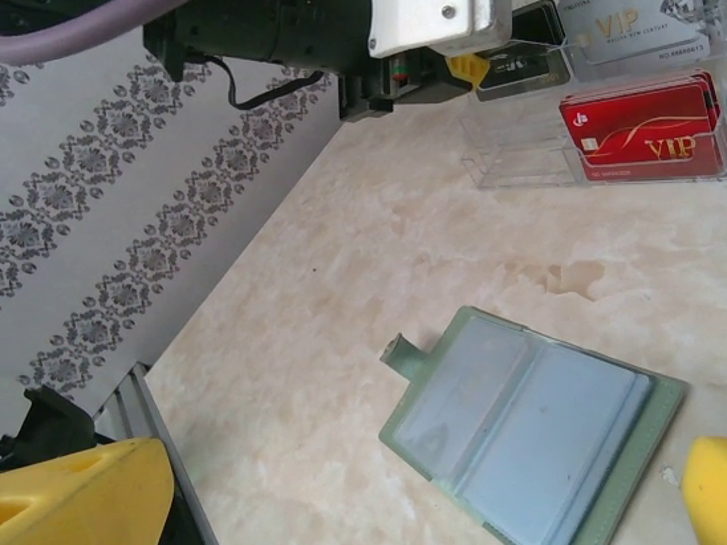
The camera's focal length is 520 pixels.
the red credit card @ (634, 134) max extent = 86 mm.
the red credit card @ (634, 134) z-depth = 310 mm.
